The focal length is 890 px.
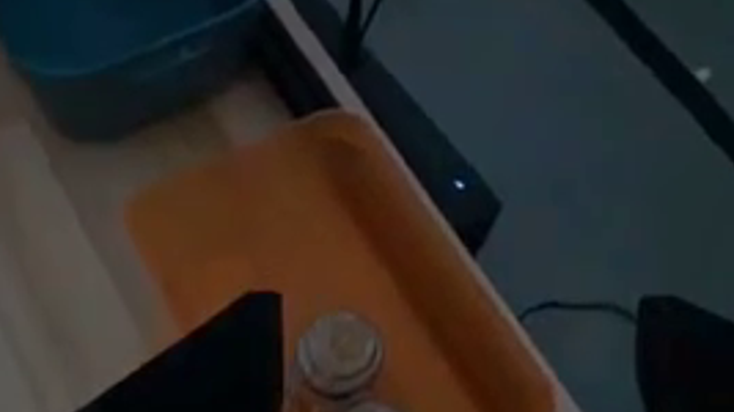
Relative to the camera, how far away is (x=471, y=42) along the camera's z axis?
71.60 inches

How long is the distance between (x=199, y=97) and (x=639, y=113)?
56.47 inches

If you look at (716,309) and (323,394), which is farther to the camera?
(716,309)

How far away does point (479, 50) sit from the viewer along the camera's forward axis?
5.934ft

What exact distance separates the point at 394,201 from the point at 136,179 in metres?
0.146

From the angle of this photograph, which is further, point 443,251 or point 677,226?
point 677,226

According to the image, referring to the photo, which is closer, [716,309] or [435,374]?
[435,374]

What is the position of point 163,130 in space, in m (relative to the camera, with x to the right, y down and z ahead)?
(-0.114, -0.043, 0.507)

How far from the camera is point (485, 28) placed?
6.043 ft

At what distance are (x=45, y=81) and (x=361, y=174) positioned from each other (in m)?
0.160

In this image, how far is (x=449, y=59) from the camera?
1.788m

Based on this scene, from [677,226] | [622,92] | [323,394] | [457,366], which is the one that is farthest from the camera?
[622,92]

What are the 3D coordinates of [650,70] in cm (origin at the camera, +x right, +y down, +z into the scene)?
(59.2, -28.5, 184.8)

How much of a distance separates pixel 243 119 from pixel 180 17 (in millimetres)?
82

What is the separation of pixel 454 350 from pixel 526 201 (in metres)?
1.216

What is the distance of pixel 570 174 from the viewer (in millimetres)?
1683

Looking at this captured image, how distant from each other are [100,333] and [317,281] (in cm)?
11.1

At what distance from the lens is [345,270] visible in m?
0.476

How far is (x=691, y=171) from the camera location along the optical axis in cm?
172.8

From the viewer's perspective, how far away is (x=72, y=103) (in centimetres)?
45.4

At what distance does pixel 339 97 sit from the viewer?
51.8 cm

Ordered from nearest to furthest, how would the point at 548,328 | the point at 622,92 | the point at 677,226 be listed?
1. the point at 548,328
2. the point at 677,226
3. the point at 622,92

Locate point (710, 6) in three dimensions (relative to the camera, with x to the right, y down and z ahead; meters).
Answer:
(0.772, -0.448, 1.976)
